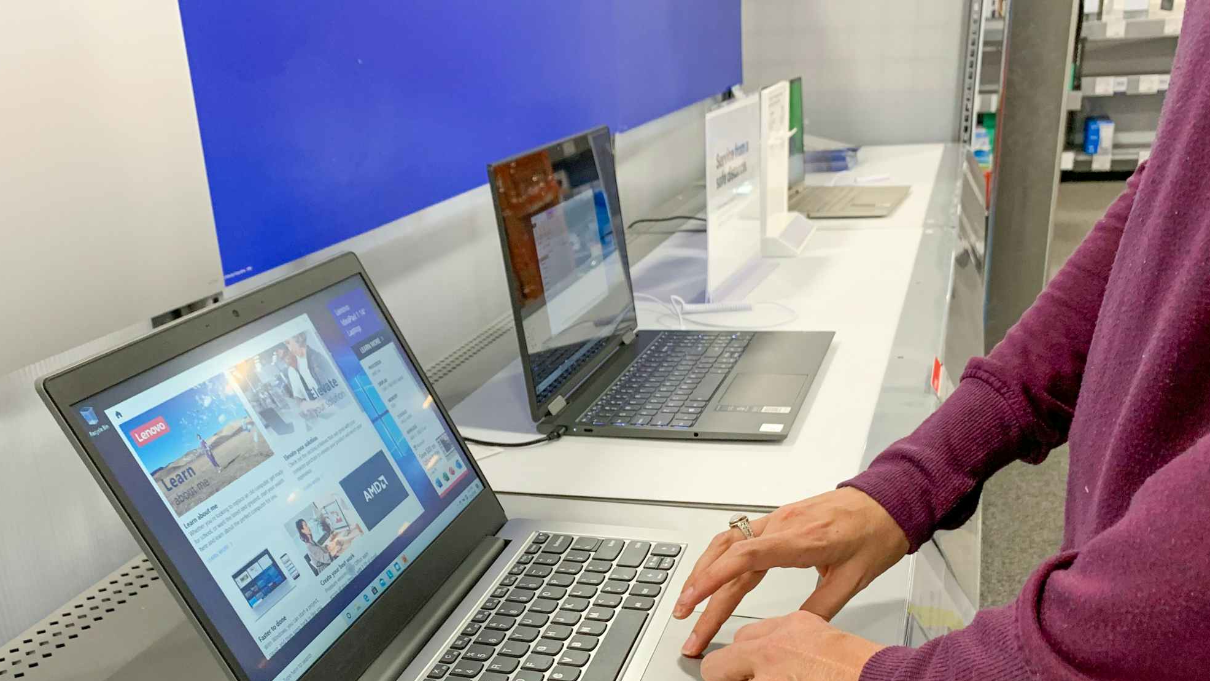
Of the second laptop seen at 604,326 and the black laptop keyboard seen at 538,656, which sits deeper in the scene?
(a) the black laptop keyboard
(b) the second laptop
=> (b) the second laptop
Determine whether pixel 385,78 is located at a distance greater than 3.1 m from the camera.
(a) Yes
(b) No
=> (b) No
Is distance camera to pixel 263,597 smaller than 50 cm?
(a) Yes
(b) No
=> (b) No
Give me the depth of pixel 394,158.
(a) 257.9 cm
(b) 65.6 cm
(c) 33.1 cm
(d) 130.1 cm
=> (d) 130.1 cm
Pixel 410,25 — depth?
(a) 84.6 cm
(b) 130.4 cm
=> (b) 130.4 cm
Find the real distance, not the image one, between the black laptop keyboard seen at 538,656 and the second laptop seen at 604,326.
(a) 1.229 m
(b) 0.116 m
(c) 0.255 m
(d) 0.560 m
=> (d) 0.560 m
